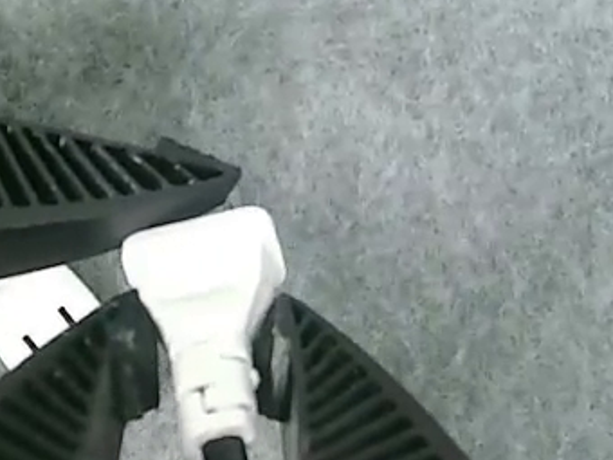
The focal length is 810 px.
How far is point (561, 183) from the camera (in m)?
0.29
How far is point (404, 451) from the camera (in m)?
0.09
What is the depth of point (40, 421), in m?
0.10
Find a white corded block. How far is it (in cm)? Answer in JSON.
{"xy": [208, 275], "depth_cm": 11.7}
